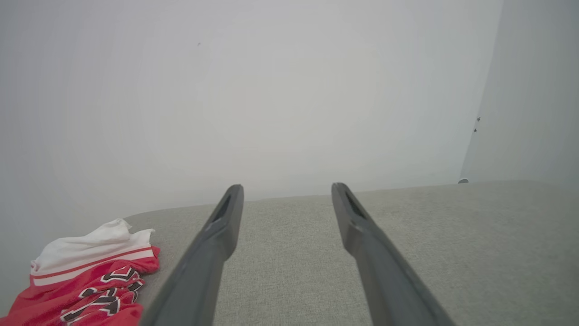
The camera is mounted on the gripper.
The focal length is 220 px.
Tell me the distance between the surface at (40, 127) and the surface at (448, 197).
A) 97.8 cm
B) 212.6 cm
A
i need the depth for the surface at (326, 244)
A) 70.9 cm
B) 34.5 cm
B
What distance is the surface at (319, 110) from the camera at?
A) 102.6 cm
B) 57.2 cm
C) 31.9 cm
B
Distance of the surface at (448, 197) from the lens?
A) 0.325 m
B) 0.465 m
B
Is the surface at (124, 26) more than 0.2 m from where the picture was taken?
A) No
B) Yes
B
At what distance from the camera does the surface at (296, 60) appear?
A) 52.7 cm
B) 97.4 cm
A
